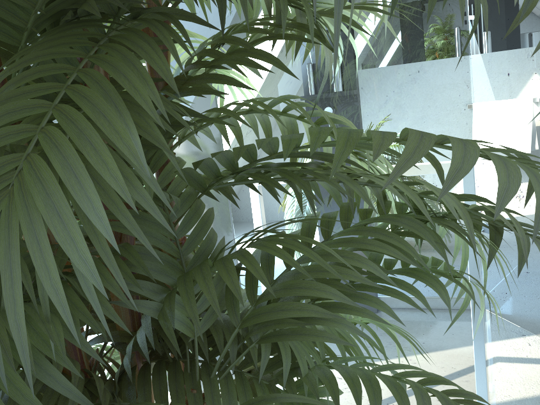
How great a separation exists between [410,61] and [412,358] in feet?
2.94

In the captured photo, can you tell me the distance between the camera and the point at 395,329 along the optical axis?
0.71 metres

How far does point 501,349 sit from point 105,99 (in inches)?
88.4

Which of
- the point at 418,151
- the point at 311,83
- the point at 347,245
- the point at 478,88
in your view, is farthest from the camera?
the point at 478,88

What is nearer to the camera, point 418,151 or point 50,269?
point 50,269

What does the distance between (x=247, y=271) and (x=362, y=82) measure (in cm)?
117

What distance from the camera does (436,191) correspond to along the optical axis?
550 mm

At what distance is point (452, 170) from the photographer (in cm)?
33

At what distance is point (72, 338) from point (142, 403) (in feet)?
0.23

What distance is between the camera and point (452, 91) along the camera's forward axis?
5.15 feet

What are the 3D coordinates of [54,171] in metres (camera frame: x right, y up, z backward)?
(-0.15, 0.02, -0.40)

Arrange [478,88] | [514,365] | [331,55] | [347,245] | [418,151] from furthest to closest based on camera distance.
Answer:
[478,88]
[514,365]
[331,55]
[347,245]
[418,151]

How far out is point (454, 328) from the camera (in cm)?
171

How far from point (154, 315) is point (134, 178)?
0.55 feet

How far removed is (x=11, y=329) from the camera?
0.28m

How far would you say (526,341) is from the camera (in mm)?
2314

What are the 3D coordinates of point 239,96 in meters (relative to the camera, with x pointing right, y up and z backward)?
(-0.09, 0.34, -1.78)

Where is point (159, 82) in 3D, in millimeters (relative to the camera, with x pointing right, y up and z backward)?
(-120, 131, -613)

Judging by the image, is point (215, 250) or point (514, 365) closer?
point (215, 250)

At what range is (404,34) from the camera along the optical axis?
5.18 ft

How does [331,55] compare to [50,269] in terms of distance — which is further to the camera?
[331,55]

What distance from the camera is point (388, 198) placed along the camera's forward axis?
5.55 ft

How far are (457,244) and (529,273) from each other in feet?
5.86
